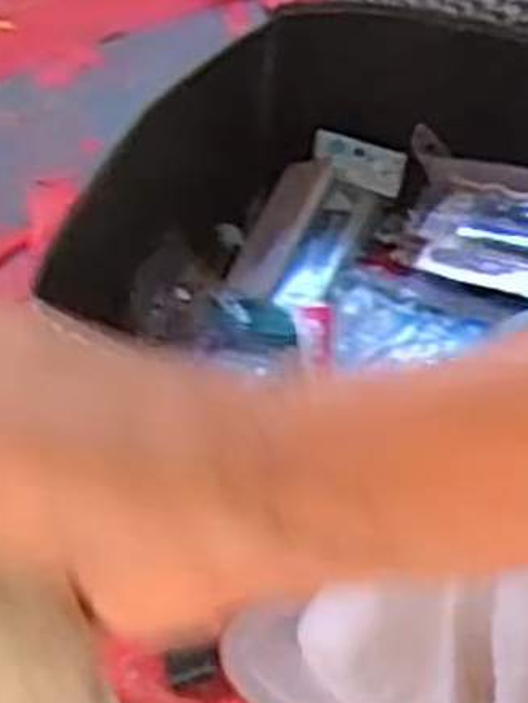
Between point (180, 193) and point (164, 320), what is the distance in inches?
3.82

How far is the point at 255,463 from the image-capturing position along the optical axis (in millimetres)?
209

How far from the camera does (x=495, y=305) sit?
801 millimetres

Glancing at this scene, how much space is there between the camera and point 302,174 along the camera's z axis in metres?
0.90

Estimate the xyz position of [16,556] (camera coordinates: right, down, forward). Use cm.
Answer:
(-4.3, 3.6, 19.9)

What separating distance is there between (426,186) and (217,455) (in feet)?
2.25

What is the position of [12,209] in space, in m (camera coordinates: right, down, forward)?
(-0.206, -0.114, 0.966)

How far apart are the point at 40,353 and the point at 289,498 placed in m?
0.05

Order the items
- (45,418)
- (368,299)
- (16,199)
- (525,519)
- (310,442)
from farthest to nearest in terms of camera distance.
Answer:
(16,199)
(368,299)
(525,519)
(310,442)
(45,418)

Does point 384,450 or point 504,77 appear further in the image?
point 504,77

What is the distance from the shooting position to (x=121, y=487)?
0.20m

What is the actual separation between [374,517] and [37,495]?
6.9 cm

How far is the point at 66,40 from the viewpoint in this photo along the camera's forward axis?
1074mm

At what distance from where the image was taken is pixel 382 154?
0.89 metres

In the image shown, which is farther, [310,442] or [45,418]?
[310,442]

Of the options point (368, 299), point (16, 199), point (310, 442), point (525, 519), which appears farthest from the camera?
point (16, 199)

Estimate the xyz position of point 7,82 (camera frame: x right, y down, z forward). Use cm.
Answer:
(-22.2, -23.1, 104.1)

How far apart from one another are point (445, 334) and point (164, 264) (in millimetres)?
207

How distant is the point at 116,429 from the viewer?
201 mm

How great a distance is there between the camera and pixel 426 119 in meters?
0.85

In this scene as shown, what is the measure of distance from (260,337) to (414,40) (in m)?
0.23

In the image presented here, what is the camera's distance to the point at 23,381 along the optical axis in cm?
19.9
